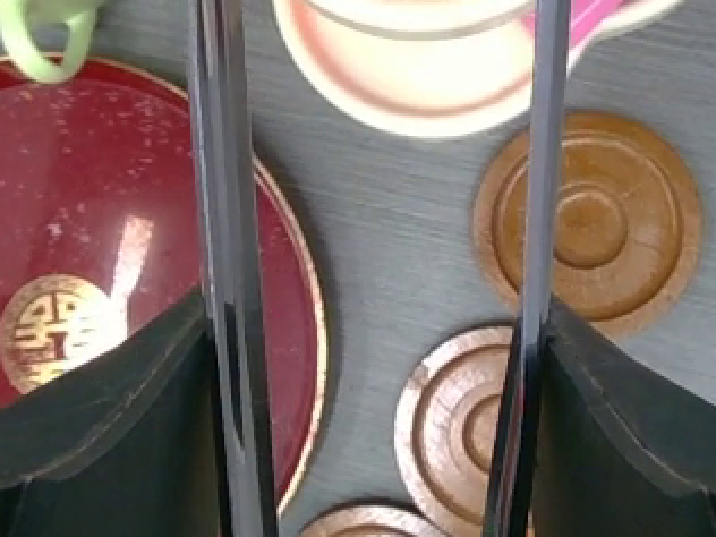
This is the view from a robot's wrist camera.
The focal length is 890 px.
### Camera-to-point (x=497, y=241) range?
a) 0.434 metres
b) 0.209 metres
a

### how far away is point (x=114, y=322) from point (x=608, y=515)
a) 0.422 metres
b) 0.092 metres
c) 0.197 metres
a

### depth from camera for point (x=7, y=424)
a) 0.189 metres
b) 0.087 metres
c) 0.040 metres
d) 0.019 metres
b

